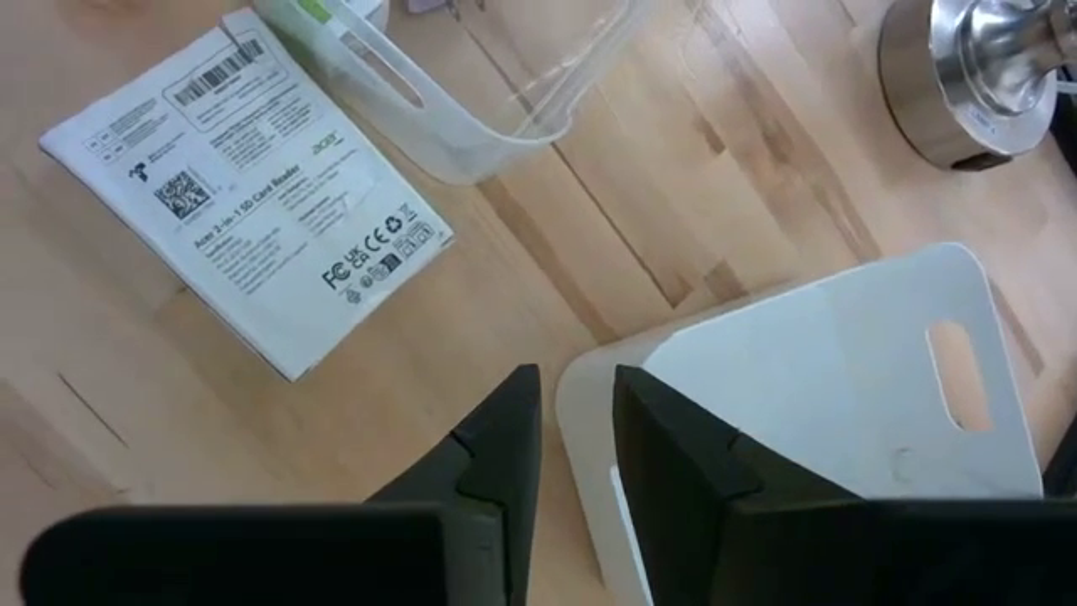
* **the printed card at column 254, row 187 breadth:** 11.4cm.
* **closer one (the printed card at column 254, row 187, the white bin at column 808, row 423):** The printed card.
